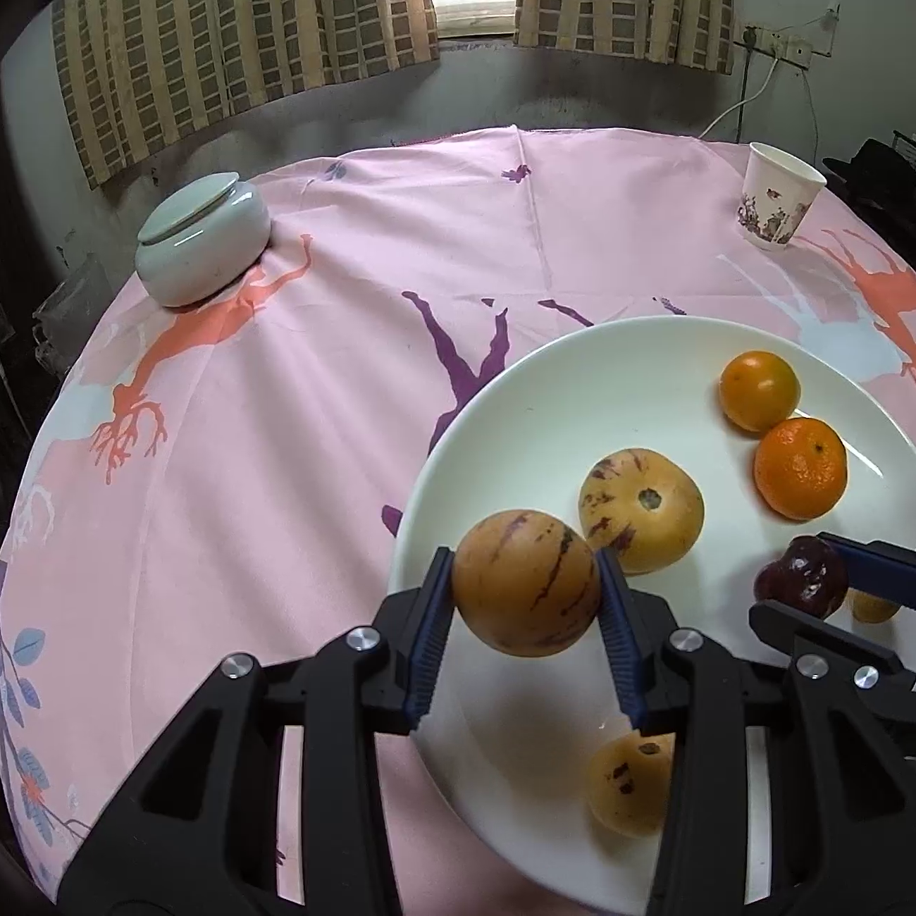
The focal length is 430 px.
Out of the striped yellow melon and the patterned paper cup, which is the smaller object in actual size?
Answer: striped yellow melon
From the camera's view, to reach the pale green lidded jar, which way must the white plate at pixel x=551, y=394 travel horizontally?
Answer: left
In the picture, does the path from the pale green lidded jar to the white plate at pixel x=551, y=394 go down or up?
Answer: down
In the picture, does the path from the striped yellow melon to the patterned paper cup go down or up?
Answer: up
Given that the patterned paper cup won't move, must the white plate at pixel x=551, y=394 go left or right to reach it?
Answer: right
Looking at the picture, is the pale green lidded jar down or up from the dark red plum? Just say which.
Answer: up
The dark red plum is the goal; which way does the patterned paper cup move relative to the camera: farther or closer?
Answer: closer
